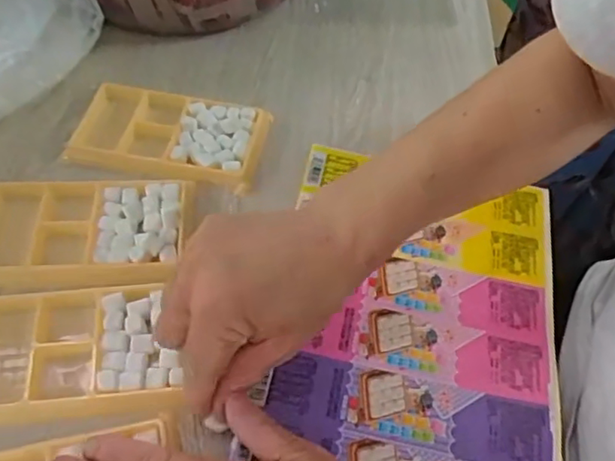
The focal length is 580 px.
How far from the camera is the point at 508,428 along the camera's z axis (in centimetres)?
32.2

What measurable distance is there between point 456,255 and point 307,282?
0.147 metres

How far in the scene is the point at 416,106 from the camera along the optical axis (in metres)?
0.471

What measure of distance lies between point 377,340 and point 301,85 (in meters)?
0.226

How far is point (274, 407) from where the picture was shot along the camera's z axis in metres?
0.317

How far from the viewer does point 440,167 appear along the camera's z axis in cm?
31.3

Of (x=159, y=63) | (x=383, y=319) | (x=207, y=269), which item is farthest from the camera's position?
(x=159, y=63)

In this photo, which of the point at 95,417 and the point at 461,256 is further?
the point at 461,256

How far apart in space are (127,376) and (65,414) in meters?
0.037

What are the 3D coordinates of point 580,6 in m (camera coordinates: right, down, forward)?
(0.140, -0.115, 0.298)

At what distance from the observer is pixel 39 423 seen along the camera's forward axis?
1.027ft

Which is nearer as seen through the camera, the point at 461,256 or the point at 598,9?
the point at 598,9

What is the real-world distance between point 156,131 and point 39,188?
0.091 meters

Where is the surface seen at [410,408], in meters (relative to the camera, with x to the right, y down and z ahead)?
(0.058, 0.100, 0.326)

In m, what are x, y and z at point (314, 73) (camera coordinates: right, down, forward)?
(0.006, -0.130, 0.482)

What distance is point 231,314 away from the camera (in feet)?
0.876

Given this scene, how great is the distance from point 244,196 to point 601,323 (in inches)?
9.51

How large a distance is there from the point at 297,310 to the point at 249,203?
14.4 cm

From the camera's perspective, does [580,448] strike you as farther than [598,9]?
Yes

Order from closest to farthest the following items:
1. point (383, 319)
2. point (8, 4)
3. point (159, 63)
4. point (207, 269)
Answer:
point (207, 269) < point (383, 319) < point (8, 4) < point (159, 63)

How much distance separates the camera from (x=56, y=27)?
0.426 metres

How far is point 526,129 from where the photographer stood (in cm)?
32.8

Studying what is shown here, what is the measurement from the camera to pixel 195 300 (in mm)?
271
